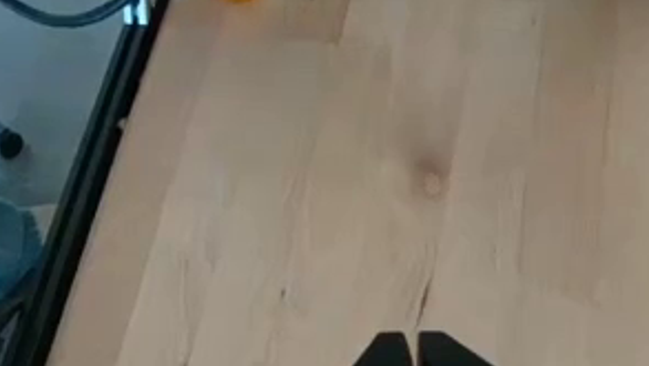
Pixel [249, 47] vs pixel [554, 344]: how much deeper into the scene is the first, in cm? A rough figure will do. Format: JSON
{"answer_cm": 14}
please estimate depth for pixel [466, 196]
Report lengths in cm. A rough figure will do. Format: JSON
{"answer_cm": 46}
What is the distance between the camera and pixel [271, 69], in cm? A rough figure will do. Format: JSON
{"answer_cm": 53}
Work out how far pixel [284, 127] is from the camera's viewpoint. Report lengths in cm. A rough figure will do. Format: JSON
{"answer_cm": 51}
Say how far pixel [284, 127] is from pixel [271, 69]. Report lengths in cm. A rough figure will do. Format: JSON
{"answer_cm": 5}
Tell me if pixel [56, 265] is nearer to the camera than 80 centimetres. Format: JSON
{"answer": true}
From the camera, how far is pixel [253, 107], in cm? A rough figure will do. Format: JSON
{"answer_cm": 52}
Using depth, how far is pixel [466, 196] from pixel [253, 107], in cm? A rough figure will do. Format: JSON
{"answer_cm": 17}
